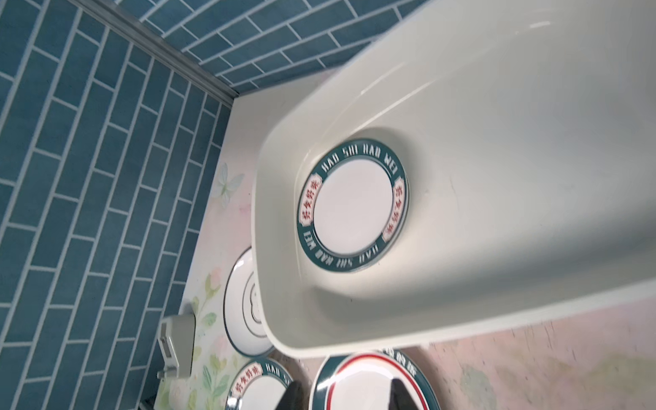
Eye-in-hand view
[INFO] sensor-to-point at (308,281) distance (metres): 0.431
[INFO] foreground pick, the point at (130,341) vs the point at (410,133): point at (410,133)
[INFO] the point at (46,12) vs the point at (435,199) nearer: point at (435,199)
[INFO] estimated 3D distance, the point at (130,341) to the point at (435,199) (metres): 0.702
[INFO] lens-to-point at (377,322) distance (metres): 0.344
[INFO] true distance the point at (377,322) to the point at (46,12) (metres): 0.723
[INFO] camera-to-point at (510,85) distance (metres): 0.335
